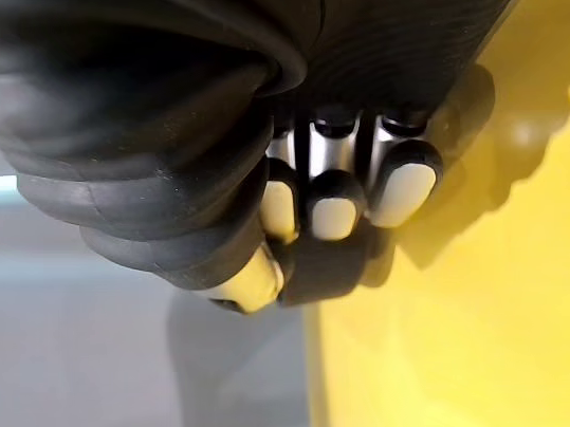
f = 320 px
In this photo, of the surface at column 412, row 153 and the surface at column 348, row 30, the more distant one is the surface at column 412, row 153.
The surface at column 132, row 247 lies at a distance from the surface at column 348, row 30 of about 5.9 cm.
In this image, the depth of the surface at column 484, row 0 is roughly 6.4 cm.
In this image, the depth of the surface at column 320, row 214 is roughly 9.4 cm.
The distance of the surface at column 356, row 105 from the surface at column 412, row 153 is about 2.0 cm.
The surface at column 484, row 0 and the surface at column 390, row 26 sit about 1.9 cm from each other.
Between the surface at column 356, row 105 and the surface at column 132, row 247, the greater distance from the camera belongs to the surface at column 356, row 105.
